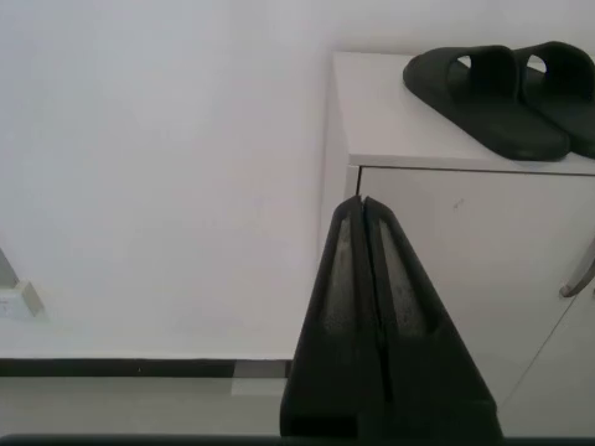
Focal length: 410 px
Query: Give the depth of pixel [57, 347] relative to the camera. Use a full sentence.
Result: The range from the camera to pixel [57, 347] is 84.4 cm.
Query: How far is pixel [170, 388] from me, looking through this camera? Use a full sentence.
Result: The camera depth at pixel [170, 388] is 87.4 cm.
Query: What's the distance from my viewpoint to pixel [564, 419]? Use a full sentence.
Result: From the lens, pixel [564, 419] is about 54.2 cm away.
